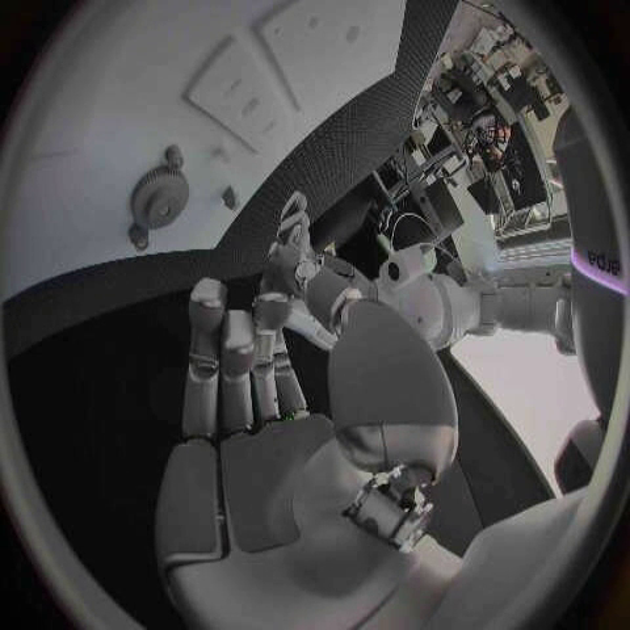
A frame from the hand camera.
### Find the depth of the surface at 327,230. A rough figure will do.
1.43 metres

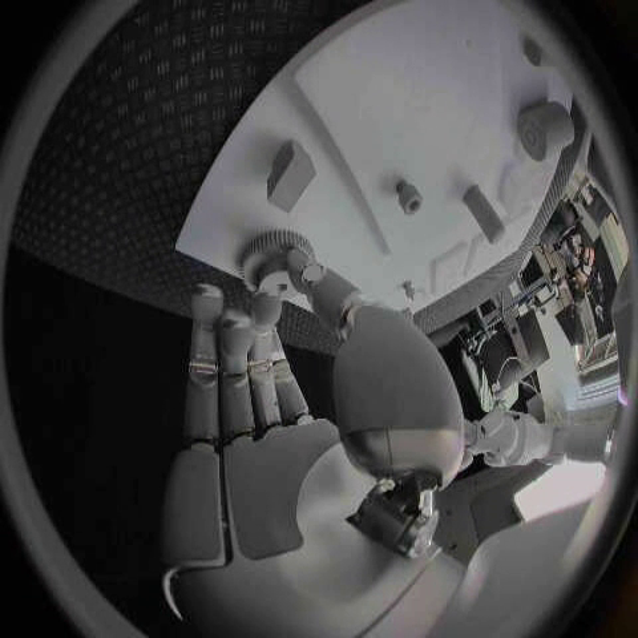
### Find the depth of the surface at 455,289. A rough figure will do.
0.30 metres

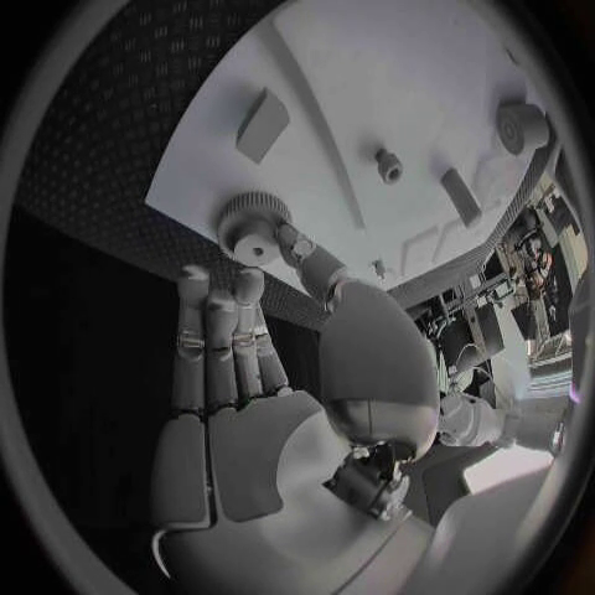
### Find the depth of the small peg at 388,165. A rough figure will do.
0.07 metres

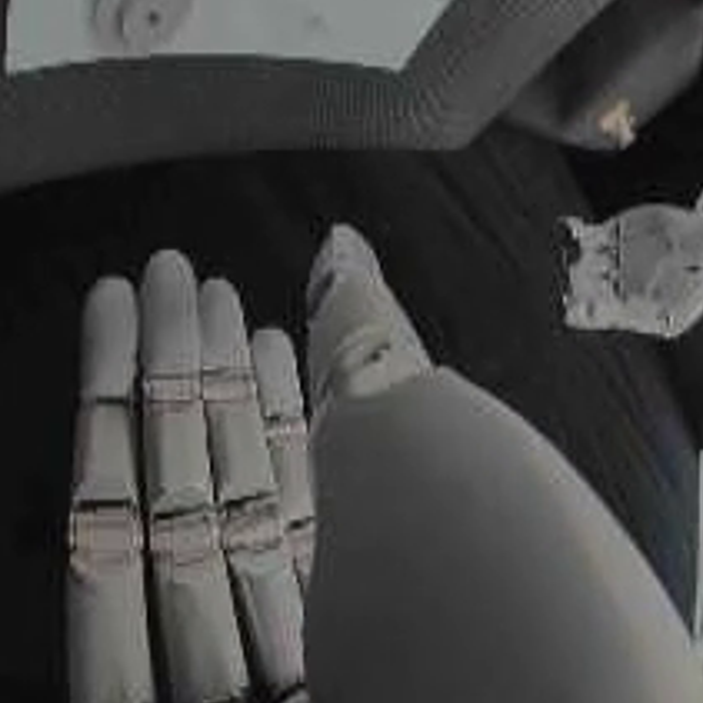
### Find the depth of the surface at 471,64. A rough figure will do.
0.57 metres

